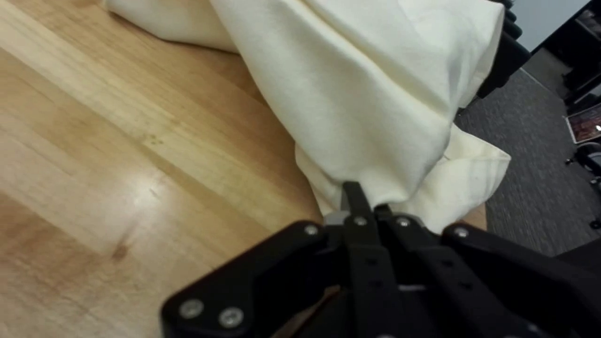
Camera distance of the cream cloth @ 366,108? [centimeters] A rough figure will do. 16
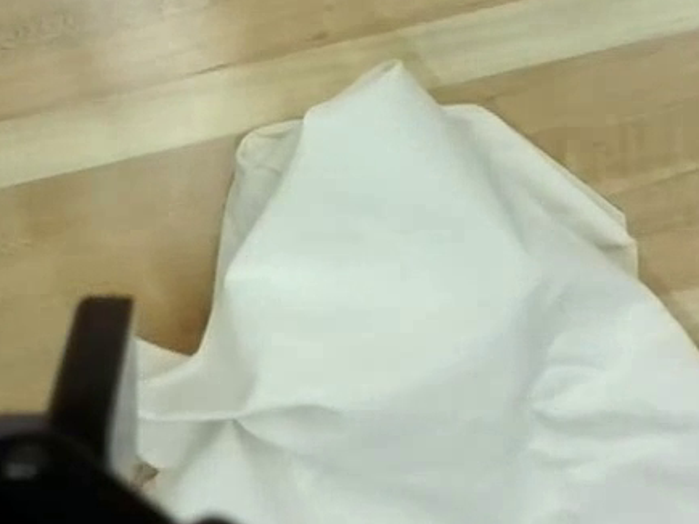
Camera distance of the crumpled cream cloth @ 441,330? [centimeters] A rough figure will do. 43
